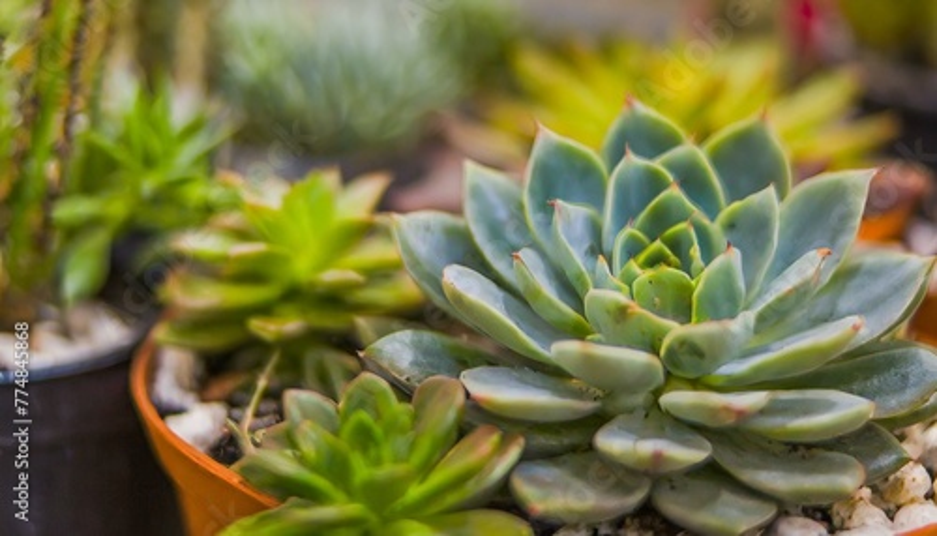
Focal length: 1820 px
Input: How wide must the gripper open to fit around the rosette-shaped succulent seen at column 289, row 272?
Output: Roughly 64 millimetres
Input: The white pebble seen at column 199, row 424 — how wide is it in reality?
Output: Roughly 14 millimetres
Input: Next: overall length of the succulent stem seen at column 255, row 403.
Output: Roughly 26 millimetres
